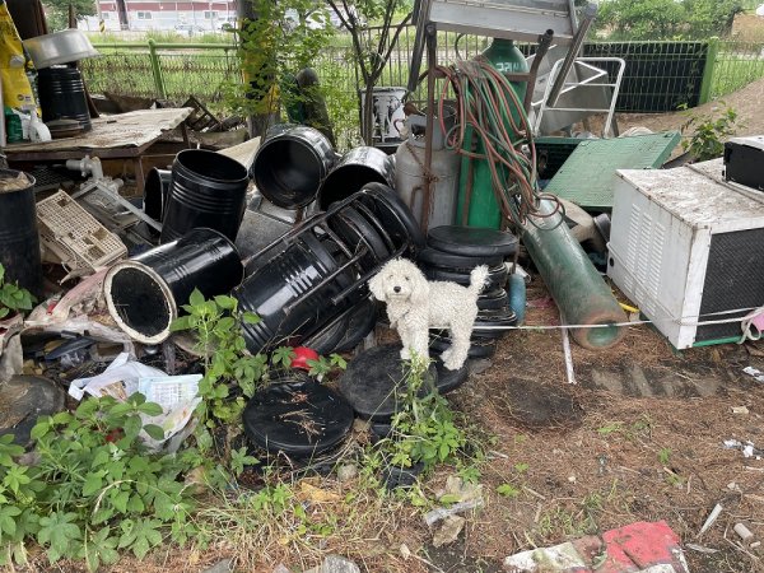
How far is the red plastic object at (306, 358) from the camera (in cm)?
356.1
